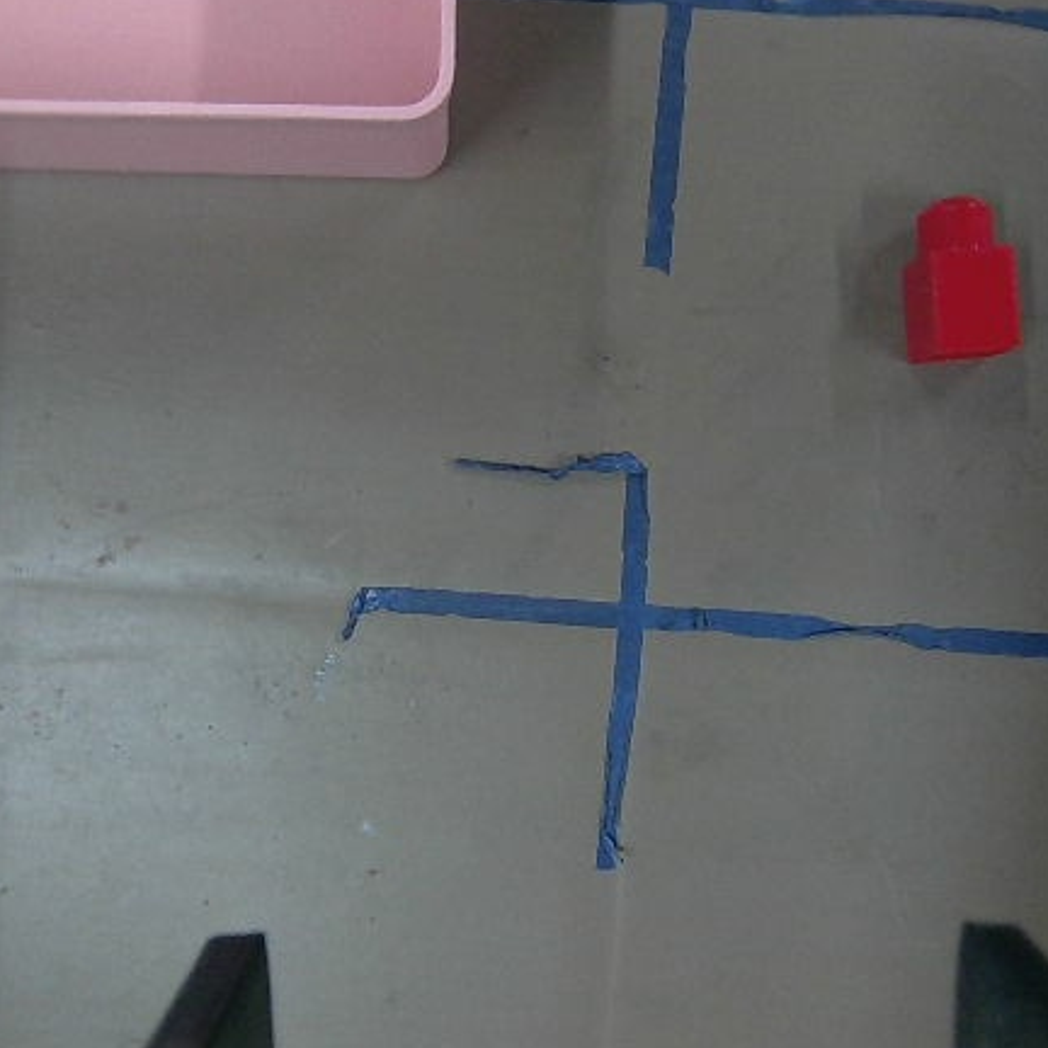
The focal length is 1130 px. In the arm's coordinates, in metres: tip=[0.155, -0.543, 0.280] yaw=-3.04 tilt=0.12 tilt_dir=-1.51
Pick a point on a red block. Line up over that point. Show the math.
Red block: at (964, 280)
Going straight down, the gripper lands at: (555, 699)
Error right in the picture ≈ 0.149 m
Error up in the picture ≈ 0.152 m
Picture right, in the arm's axes = (cos(yaw), sin(yaw)) = (cos(-3.04), sin(-3.04)) = (-0.995, -0.101)
Picture up, in the arm's axes = (-sin(yaw), cos(yaw)) = (0.101, -0.995)
Move = error right × picture right + error up × picture up = 0.149 × (-0.995, -0.101) + 0.152 × (0.101, -0.995) = (-0.133, -0.166) m
Goal = tip + move = (0.155, -0.543) + (-0.133, -0.166) = (0.022, -0.709) m
Length of the move = √((-0.133)² + (-0.166)²) = 0.213 m
Lined up before moving (within 0.02 m)? 0.213 ≥ 0.02, so no
